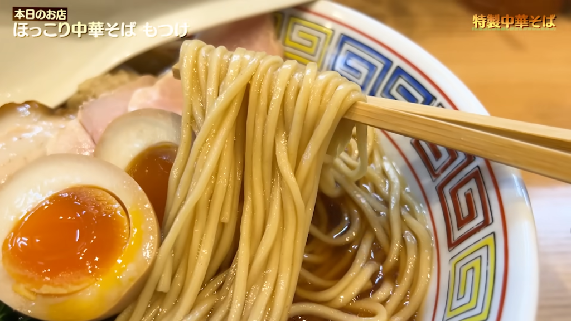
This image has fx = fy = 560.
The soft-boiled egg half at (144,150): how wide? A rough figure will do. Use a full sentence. Measured across, the soft-boiled egg half at (144,150) comes to 0.04 metres.
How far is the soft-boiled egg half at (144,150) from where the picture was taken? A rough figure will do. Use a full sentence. The camera sees the soft-boiled egg half at (144,150) at a depth of 0.19 metres.
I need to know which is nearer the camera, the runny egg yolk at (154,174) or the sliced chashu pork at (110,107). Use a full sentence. Between the sliced chashu pork at (110,107) and the runny egg yolk at (154,174), the nearer to the camera turns out to be the runny egg yolk.
